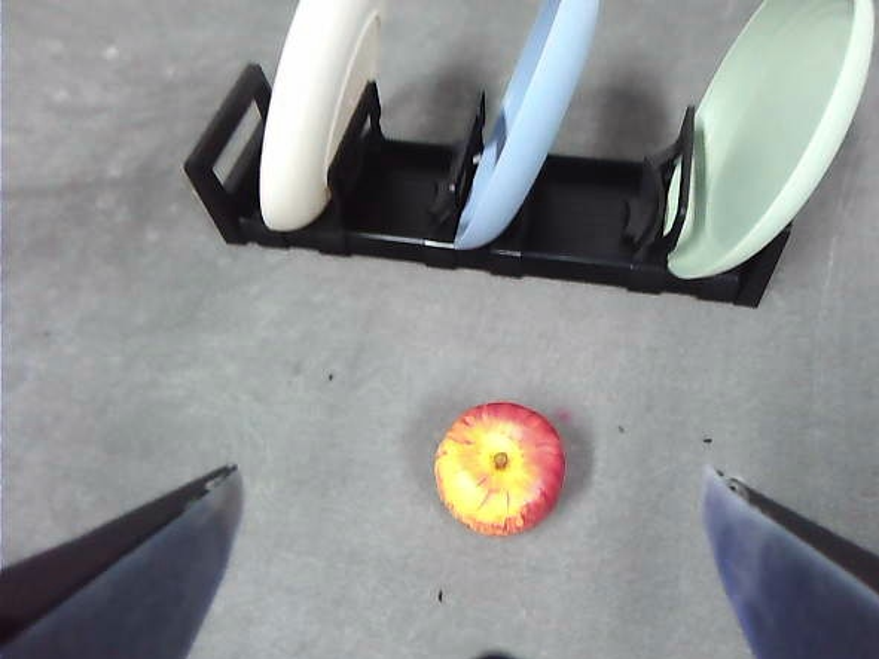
Prompt: How far does the hand have to reach forward to get level with the pale green plate seen at (774, 125)? Report lengths in centimetres. Leave out the unit.
Response: 33.6

Prompt: Along the approach axis, how far is the black plate rack seen at (507, 264) ahead of the jaws? Report lengths in centimetres. Leave out the unit.
Response: 36.0

Prompt: How should the jaws travel relative to themselves to get to the yellow plate seen at (316, 104)? Report lengths in centimetres. Leave out the unit. Count right and up and forward as positive.
Response: (-9.7, +6.7, +29.5)

Prompt: From the wrist camera view, how far is the blue plate seen at (528, 121) from the fingertips? Report lengths in centimetres. Leave out the unit.
Response: 26.4

Prompt: Tell me how to nudge the arm so it's aiming right at the pale green plate seen at (774, 125). Report lengths in centimetres. Leave out the unit. Use signs: + is right and up.
Response: (+18.3, +5.3)

Prompt: sideways offset the black plate rack seen at (507, 264) vs gripper
Report lengths in centimetres. Leave out the unit. Use signs: + is right.
Response: +1.5

